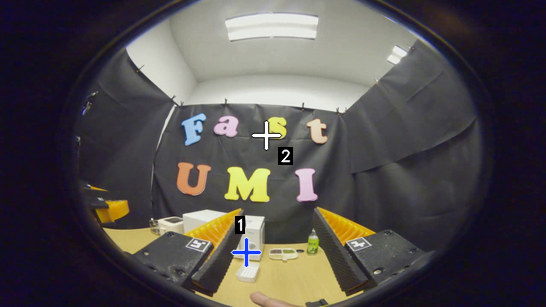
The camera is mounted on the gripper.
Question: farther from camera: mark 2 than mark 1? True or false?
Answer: true

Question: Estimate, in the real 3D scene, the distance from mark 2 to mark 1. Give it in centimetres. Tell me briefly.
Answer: Just about 102 cm.

